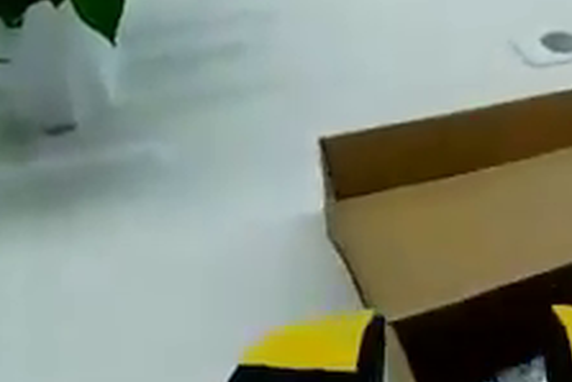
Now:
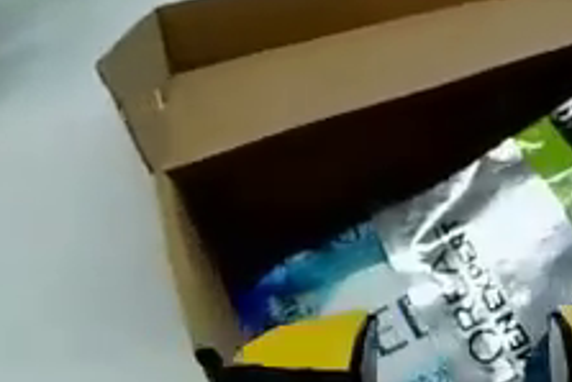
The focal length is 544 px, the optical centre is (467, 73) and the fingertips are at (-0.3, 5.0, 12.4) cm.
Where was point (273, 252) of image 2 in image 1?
[461, 381]
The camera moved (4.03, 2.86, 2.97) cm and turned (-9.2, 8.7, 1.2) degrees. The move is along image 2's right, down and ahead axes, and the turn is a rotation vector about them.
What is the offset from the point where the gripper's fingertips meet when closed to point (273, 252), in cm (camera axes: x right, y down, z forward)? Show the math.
Same point in image 1: (461, 381)
Lens distortion: too large to triangulate
Estimated depth: about 18.4 cm
Right of the camera: about -7.2 cm
Down from the camera: about 6.6 cm
From the fingertips = (right, down, depth) - fingertips = (-7.2, 6.6, 18.4) - (-0.3, 5.0, 12.4) = (-6.9, 1.6, 6.0) cm
If I closed now, would that point be between the fingertips? no
